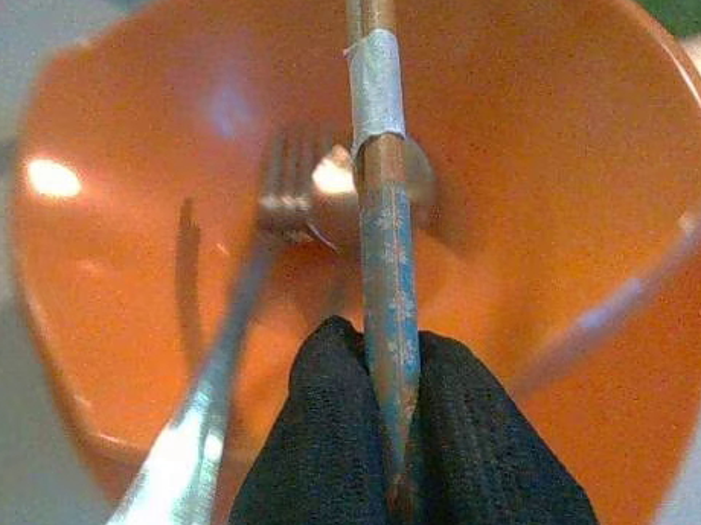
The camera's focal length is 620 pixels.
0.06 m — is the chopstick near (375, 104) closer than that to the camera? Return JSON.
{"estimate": false}
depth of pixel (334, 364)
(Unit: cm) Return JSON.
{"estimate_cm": 8.3}
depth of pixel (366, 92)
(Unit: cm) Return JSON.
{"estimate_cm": 11.7}
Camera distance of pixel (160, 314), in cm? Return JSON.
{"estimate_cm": 17.9}
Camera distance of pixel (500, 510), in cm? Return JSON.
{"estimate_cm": 6.0}
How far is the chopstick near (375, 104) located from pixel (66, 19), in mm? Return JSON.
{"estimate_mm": 296}
